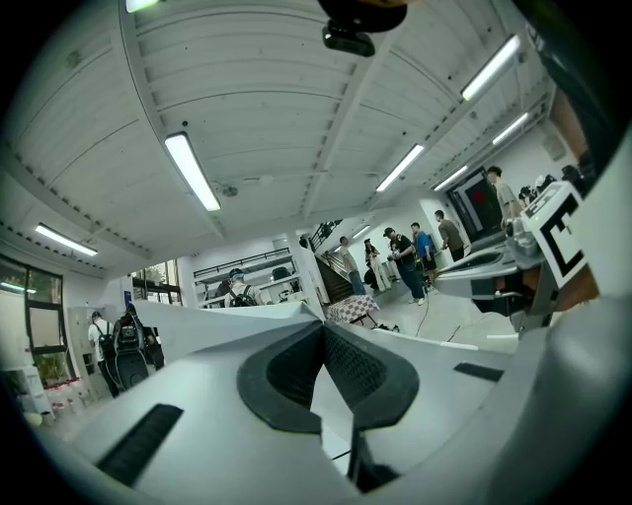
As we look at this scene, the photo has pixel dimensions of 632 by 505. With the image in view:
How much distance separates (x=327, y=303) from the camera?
5.018 metres

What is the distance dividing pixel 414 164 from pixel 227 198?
3.917 m

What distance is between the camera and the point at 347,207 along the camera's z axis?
13.269 feet

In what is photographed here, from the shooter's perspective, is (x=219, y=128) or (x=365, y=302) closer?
(x=219, y=128)

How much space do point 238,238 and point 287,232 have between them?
1.124 m

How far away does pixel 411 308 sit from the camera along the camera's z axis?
2649 mm

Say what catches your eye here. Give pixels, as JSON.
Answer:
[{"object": "white sheet", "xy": [216, 320]}]

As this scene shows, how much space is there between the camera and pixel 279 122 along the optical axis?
4.295ft

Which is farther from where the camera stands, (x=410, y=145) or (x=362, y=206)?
(x=362, y=206)

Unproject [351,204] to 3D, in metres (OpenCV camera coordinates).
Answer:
(0.862, -1.282, 3.949)

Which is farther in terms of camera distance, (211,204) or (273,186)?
(273,186)

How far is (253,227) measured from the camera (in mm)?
3196

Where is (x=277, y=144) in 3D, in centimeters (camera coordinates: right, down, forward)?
(-51.7, -132.7, 158.4)

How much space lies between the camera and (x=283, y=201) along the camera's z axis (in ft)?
9.315

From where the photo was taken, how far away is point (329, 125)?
4.995 feet

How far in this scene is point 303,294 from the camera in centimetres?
270.4

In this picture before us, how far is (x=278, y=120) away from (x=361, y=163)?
1649mm

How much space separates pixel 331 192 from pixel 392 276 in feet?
11.145
